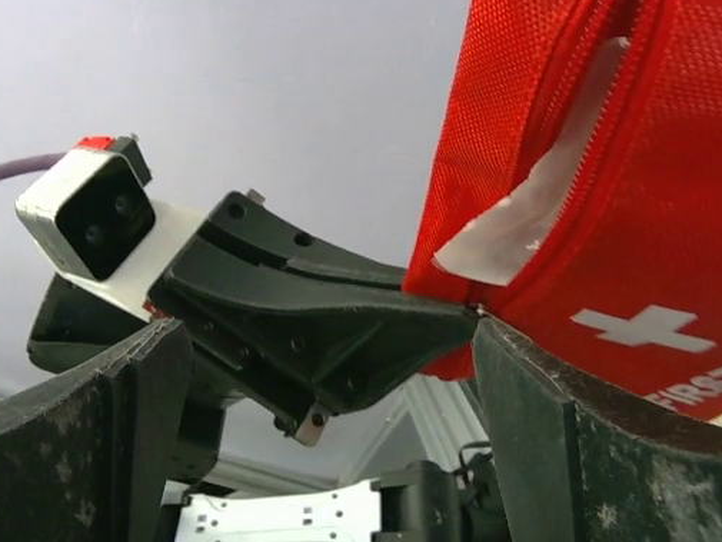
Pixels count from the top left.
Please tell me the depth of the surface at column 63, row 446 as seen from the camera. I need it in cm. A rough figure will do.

8 cm

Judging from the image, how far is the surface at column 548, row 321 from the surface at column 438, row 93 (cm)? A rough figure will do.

49 cm

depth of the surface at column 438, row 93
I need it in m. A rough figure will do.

0.62 m

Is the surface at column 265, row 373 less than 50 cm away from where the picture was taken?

Yes

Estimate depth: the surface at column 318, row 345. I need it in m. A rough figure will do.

0.24 m

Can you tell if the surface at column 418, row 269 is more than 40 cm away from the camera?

No

